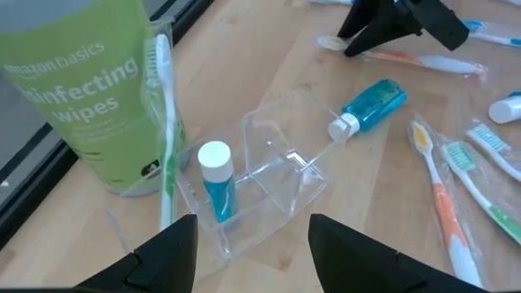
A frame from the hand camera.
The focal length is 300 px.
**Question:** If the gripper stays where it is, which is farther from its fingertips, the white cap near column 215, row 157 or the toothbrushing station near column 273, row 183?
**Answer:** toothbrushing station

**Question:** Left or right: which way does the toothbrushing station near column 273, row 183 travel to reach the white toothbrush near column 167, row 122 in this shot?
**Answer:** left

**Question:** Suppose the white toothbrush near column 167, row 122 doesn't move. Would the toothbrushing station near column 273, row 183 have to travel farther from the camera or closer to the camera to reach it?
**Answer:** closer

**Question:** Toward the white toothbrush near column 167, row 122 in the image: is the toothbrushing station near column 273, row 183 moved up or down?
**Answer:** up

